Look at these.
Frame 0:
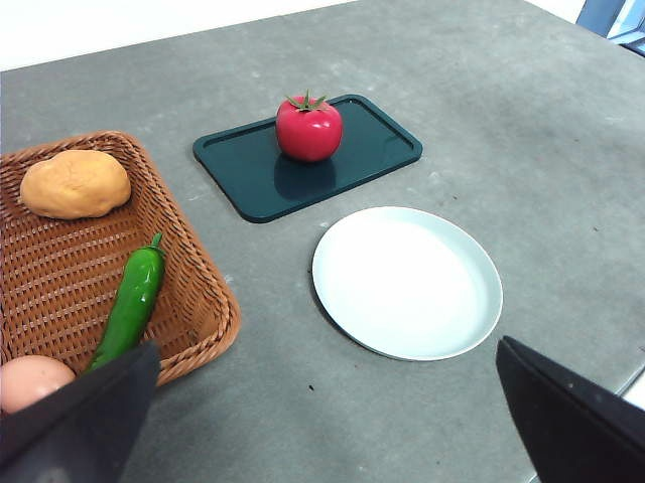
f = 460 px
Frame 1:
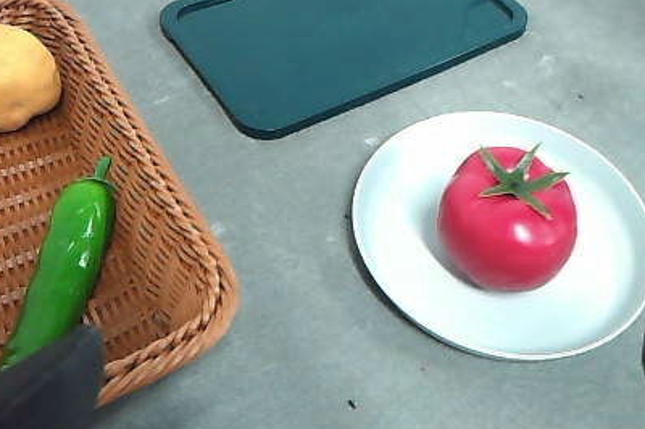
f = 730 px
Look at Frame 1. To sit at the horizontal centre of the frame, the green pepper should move right.
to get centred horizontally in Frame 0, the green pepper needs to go right.
